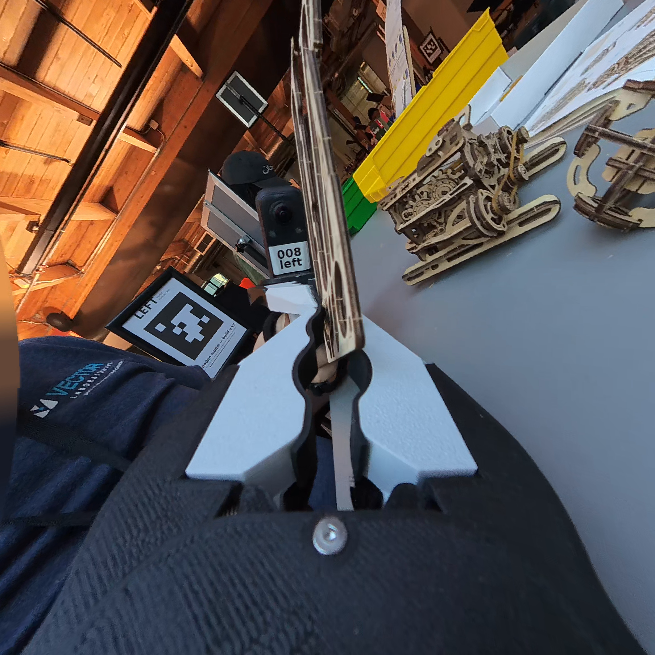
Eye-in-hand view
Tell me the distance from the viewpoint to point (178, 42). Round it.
About 349 centimeters from the camera.
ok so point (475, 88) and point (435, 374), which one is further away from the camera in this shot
That's point (475, 88).
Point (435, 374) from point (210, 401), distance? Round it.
Close to 7 centimeters.
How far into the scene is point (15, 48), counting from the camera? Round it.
248 centimeters, roughly.
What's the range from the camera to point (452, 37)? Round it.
The depth is 476 centimeters.
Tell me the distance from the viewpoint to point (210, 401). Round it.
The depth is 8 centimeters.
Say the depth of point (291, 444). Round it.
It's 7 centimeters away.
